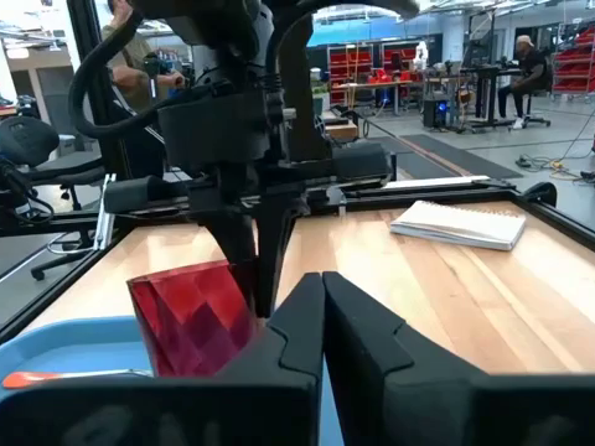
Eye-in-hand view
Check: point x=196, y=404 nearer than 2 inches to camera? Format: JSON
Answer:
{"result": true}
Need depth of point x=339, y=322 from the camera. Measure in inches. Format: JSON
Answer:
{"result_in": 3.3}
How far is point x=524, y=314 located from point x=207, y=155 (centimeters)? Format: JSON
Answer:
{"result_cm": 37.8}
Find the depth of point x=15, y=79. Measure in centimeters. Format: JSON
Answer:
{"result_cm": 432.4}
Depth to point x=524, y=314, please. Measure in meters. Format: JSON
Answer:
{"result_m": 0.421}
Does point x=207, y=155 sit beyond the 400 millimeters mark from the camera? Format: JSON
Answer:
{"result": false}
